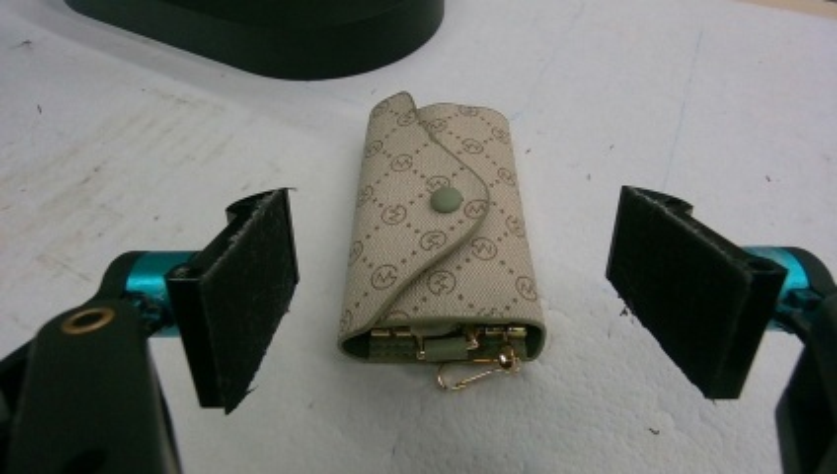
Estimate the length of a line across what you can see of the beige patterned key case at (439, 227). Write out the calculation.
Physical span ≈ 5.8 cm
Edges: (354, 227), (524, 227)
Span in the image = 524 - 354 = 170 px
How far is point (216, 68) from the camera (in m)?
0.24
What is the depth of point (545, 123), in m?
0.21
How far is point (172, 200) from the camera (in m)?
0.18
